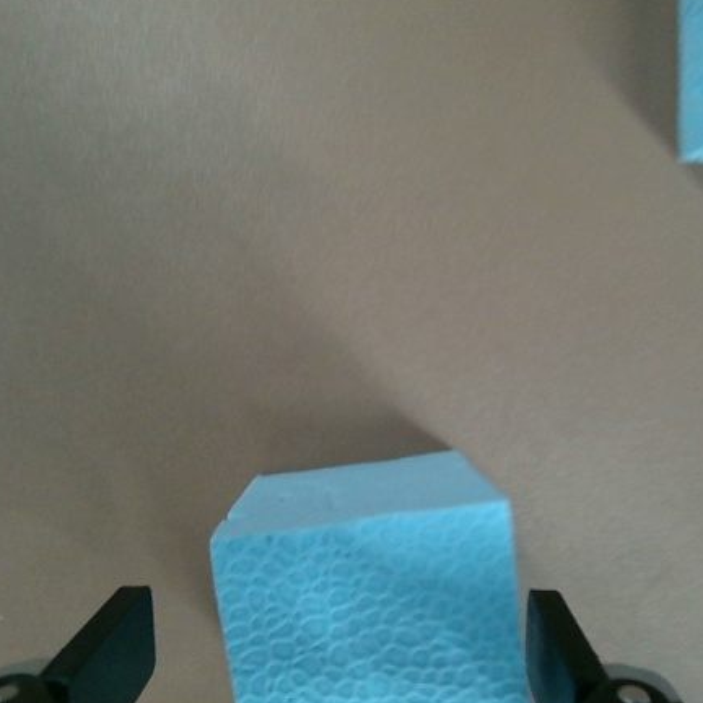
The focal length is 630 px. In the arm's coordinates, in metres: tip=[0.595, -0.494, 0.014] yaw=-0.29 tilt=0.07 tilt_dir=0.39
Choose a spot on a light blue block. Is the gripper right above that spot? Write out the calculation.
Light blue block: at (366, 625)
Where the gripper would land: (339, 624)
Offset right in the picture: about 0.006 m
Offset up in the picture: about 0.016 m
Picture right, in the arm's axes = (cos(yaw), sin(yaw)) = (cos(-0.29), sin(-0.29)) = (0.958, -0.286)
Picture up, in the arm's axes = (-sin(yaw), cos(yaw)) = (0.286, 0.958)
Move = offset right * picture right + offset up * picture up = 0.006 * (0.958, -0.286) + 0.016 * (0.286, 0.958) = (0.010, 0.014) m
Goal = tip + move = (0.595, -0.494) + (0.010, 0.014) = (0.605, -0.480) m
Length of the move = sqrt(0.010^2 + 0.014^2) = 0.017 m
Lined up (within 0.02 m)? 0.017 < 0.02, so yes
